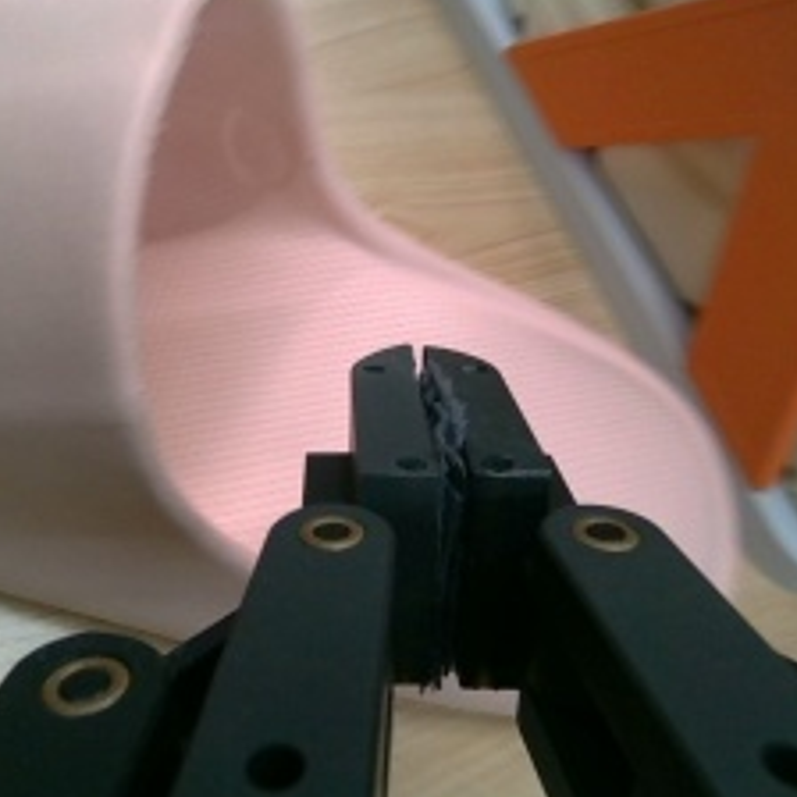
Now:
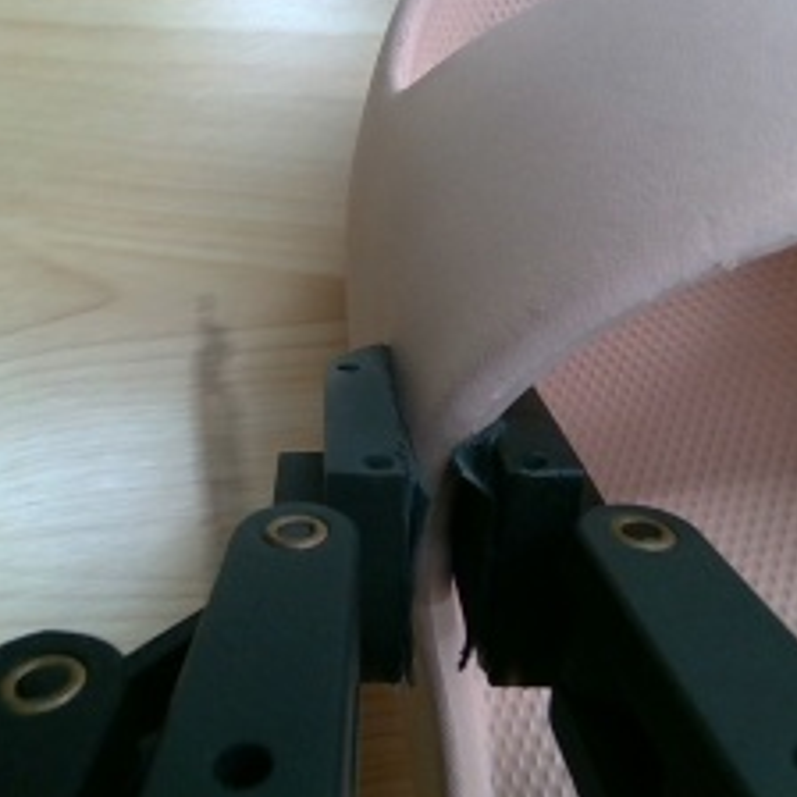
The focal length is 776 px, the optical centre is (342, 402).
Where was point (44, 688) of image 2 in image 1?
on the gripper
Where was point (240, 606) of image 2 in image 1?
on the gripper
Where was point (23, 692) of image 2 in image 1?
on the gripper
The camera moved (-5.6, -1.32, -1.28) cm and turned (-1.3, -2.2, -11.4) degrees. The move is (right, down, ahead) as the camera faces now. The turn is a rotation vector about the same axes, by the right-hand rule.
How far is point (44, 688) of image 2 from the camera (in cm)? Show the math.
Match in image 1: it moves with the camera, so can't triangulate
Depth by eye ≈ 6.0 cm
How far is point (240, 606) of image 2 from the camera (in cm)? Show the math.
Match in image 1: it moves with the camera, so can't triangulate
Depth by eye ≈ 6.4 cm
